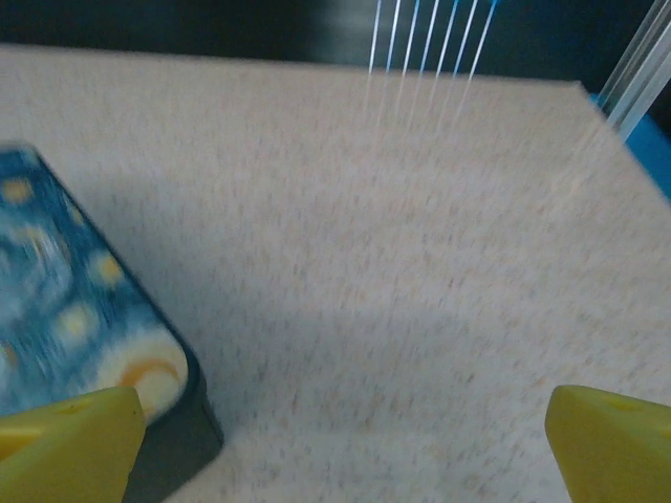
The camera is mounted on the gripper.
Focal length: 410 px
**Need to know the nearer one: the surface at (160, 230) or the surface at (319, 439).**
The surface at (319, 439), by the look of it.

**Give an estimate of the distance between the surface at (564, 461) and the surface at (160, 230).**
approx 25.8cm

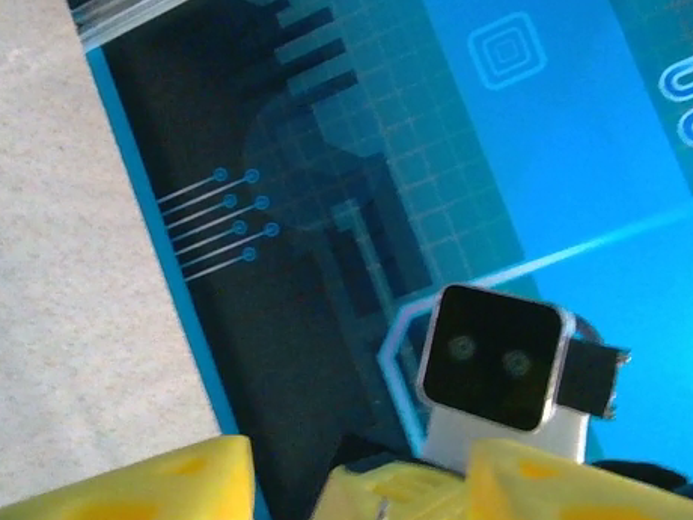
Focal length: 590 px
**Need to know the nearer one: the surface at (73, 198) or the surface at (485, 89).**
The surface at (73, 198), by the look of it.

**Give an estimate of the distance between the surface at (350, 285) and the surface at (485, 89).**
approx 28.5cm

